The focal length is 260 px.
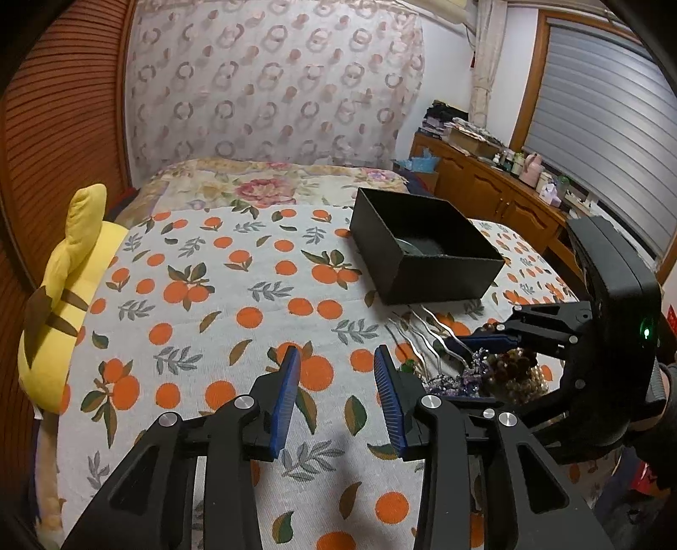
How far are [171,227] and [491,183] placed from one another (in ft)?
5.684

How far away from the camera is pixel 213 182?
979mm

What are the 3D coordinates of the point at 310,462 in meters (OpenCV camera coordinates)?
(-0.016, 0.100, 0.126)

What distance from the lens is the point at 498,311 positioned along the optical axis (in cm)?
25.6

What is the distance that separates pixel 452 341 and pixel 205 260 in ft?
0.780

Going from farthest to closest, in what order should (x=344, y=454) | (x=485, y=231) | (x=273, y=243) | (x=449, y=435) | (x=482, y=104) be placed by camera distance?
1. (x=482, y=104)
2. (x=485, y=231)
3. (x=273, y=243)
4. (x=344, y=454)
5. (x=449, y=435)

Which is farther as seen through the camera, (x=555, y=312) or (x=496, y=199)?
(x=496, y=199)

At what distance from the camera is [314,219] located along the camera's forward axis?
12.62 inches

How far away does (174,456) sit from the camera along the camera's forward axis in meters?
0.051

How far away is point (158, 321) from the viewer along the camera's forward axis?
0.171 meters

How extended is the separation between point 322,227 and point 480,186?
1623 millimetres

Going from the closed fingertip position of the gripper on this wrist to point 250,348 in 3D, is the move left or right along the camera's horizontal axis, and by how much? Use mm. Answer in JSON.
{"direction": "left", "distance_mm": 62}

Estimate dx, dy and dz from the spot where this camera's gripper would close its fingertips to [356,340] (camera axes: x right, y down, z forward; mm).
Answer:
(14, 5, 67)

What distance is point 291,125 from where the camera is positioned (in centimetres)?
169.4

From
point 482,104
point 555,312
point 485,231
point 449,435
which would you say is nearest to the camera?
point 449,435

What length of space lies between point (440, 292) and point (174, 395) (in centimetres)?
23.7

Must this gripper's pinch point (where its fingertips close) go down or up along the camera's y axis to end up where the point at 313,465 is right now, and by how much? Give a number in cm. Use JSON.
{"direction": "down", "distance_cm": 6.7}

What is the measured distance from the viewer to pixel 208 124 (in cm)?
146.9

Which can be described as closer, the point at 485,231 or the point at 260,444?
the point at 260,444

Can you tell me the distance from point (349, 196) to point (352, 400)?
1058mm

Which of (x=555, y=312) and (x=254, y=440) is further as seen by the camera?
(x=555, y=312)

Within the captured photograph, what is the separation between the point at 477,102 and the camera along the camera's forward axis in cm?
151.3

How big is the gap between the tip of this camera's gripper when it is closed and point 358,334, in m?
0.074

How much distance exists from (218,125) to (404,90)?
149.7 centimetres

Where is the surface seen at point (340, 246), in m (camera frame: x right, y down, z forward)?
(0.003, -0.047, 0.287)

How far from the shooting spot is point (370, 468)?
127 mm

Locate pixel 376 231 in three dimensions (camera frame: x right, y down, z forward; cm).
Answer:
(3.5, -5.2, 23.6)
